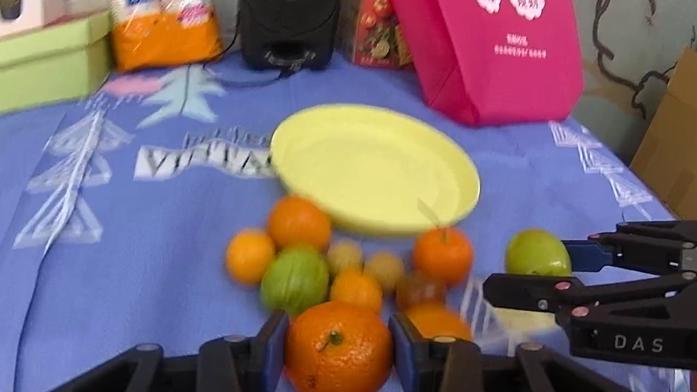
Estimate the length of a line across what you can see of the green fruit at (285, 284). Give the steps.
Real span: about 4.5 cm
Edges: (259, 298), (327, 264)
Span in the image = sqrt((327 - 259)^2 + (298 - 264)^2) = 76 px
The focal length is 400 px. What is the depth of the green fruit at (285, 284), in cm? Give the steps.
Distance from the camera = focal length * real span / span in the image = 400 * 4.5 / 76 = 23.7 cm
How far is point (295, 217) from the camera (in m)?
0.263
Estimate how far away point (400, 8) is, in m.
0.483
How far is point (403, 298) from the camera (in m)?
0.241
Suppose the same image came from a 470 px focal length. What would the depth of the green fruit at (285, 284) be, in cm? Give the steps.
Distance from the camera = focal length * real span / span in the image = 470 * 4.5 / 76 = 27.8 cm
